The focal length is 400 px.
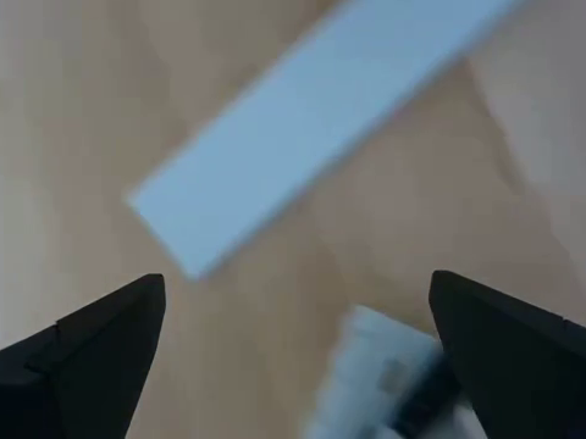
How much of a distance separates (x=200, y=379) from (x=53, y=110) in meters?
0.15

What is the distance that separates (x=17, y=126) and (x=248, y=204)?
0.13 meters

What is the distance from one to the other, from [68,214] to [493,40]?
21.0 cm

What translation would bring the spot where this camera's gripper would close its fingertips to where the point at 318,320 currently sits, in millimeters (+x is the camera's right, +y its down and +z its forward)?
(9, 23, 59)

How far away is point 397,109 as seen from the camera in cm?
17.8

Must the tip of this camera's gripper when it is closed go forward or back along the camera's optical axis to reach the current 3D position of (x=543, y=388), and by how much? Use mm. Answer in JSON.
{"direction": "back", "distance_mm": 37}

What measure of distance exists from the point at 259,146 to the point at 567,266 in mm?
135

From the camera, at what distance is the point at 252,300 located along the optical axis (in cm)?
17.2

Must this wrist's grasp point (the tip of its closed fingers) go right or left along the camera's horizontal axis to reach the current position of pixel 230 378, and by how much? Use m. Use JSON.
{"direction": "left", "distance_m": 0.028}

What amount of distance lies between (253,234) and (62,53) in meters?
0.14

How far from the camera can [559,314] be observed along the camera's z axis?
162 mm

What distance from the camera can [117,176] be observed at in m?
0.18

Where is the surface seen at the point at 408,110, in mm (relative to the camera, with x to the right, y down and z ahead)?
(50, -48, 178)

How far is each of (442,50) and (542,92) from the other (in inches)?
1.75

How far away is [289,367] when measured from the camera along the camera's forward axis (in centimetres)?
16.7

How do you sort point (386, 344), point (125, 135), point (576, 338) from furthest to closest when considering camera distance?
point (125, 135) → point (386, 344) → point (576, 338)

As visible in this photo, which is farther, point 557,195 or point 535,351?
point 557,195

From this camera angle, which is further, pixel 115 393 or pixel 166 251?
pixel 166 251

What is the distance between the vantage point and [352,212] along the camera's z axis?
174 mm

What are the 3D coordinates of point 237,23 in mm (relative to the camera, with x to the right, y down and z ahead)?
(-27, -95, 190)

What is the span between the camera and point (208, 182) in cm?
17.9

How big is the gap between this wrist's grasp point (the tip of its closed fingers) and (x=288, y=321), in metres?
0.06

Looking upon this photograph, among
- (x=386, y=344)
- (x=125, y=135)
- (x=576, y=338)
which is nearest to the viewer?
(x=576, y=338)

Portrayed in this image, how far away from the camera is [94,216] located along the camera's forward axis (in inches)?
7.21

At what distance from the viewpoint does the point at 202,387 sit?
0.553ft

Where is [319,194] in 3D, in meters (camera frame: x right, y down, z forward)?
(0.011, -0.011, 0.176)

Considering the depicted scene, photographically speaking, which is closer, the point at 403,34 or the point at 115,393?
the point at 115,393
